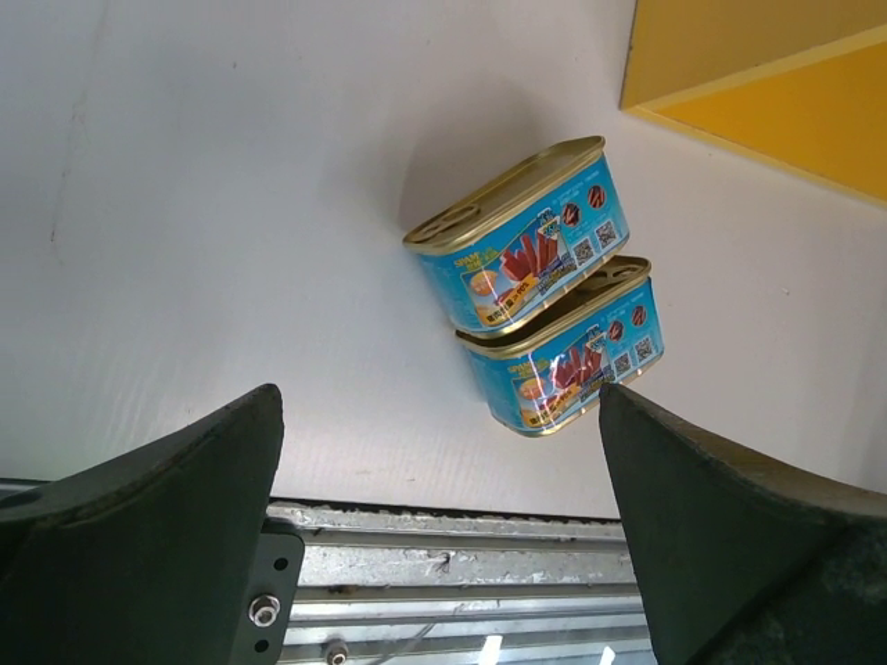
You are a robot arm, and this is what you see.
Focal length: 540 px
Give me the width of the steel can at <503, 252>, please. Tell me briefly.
Around 9.3 centimetres, I'd say.
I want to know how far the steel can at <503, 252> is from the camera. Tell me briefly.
Around 22.5 centimetres.
